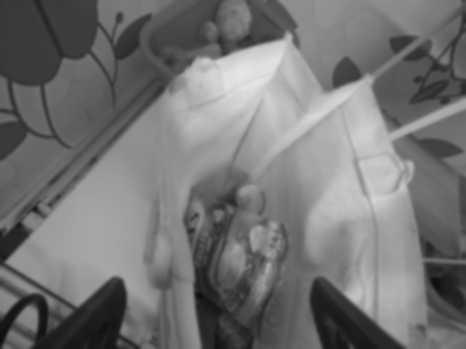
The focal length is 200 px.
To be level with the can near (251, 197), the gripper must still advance 0.208 metres.
